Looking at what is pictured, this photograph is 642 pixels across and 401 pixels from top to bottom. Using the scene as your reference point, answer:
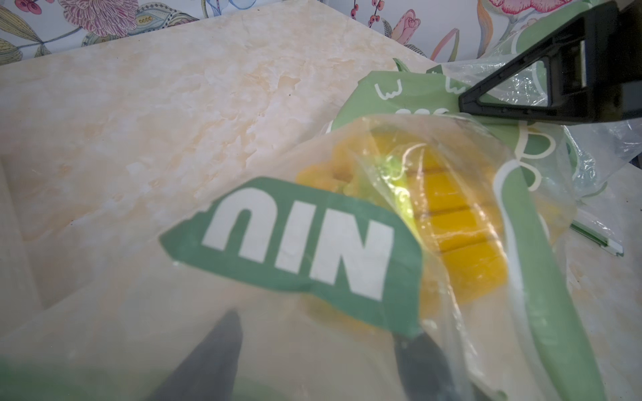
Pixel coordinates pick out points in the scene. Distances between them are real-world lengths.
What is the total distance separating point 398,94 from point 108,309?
273 millimetres

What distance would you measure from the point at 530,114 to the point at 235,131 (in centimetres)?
26.5

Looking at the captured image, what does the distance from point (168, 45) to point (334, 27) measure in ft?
1.001

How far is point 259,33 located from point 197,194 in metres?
0.318

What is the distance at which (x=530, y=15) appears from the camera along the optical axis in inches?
15.37

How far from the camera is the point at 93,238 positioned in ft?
0.560

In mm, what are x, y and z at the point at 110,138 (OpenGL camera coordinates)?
(-205, 52, -223)

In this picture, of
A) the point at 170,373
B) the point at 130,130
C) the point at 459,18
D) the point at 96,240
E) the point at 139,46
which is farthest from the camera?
the point at 459,18

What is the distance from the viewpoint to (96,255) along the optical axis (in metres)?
0.165

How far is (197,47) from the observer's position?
0.335 meters

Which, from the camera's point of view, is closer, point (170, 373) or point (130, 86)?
point (170, 373)

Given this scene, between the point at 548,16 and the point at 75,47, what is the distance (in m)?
0.675

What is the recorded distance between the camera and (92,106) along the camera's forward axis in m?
0.241

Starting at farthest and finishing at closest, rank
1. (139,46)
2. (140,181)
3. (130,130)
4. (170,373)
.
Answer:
(139,46) → (130,130) → (140,181) → (170,373)

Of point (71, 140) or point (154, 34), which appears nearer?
point (71, 140)

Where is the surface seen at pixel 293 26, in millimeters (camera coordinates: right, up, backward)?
(-46, 300, -428)

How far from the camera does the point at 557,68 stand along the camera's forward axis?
0.513 feet

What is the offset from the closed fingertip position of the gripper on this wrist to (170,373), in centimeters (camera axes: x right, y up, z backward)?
(-9.0, -5.1, -4.1)

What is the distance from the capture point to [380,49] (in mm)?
432

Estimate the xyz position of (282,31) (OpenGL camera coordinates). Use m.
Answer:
(-0.064, 0.276, -0.407)

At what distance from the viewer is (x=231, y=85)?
0.979ft

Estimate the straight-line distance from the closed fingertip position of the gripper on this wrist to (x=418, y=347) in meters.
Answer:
0.039

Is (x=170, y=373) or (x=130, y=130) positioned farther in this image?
(x=130, y=130)

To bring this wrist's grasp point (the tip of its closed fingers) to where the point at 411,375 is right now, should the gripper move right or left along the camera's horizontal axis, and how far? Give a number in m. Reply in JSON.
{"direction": "right", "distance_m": 0.034}

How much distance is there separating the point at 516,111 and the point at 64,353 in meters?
0.340

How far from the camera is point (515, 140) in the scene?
177mm

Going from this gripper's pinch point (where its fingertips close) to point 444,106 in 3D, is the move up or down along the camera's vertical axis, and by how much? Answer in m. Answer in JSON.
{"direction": "up", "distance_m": 0.124}
